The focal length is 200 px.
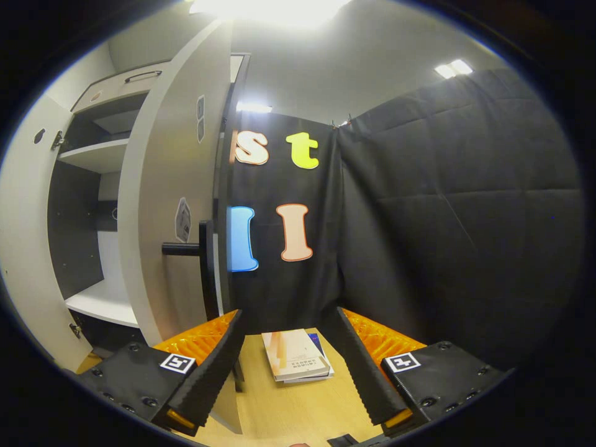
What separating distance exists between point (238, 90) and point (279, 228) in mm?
699

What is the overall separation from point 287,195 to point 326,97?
35.14 inches

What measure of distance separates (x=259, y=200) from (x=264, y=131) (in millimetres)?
451

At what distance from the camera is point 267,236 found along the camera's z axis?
2.893ft

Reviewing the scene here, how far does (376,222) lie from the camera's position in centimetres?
87.0

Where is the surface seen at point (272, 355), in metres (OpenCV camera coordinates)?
(-0.078, 0.489, 0.506)

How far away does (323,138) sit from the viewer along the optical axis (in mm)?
1136

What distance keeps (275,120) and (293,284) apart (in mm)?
1025

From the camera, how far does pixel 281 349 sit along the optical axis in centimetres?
54.4

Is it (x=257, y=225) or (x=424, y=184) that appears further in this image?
(x=257, y=225)

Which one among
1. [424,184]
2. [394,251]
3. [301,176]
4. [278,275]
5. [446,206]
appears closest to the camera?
[446,206]

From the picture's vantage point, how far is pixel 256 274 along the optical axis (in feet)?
2.741

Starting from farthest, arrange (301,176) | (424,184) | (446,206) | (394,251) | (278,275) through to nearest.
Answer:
(301,176), (278,275), (394,251), (424,184), (446,206)

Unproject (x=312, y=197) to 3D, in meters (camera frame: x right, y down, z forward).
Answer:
(0.078, -0.155, 1.035)

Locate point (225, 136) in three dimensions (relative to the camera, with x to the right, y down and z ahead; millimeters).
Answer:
(-128, -177, 303)

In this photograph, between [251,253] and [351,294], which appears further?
[351,294]

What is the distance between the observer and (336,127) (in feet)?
3.772

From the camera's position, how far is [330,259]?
1.033m

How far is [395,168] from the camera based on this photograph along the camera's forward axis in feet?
2.507

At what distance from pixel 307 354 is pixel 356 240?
0.644m

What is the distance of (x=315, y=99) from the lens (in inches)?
44.33

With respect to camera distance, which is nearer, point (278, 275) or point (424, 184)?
point (424, 184)

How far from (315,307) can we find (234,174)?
864mm
